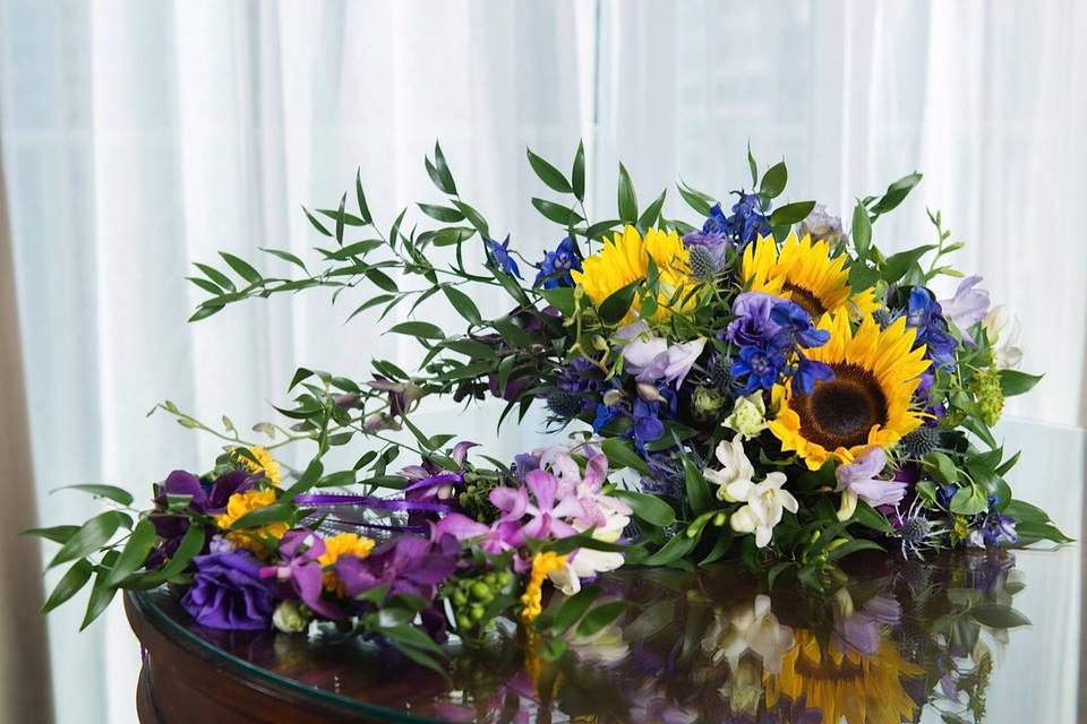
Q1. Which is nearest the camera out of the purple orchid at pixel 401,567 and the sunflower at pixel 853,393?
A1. the purple orchid

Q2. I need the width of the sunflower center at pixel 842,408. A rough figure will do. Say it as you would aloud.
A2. six centimetres

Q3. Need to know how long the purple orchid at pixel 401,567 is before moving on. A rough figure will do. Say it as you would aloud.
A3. seven centimetres

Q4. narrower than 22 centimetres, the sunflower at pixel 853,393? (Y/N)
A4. Y

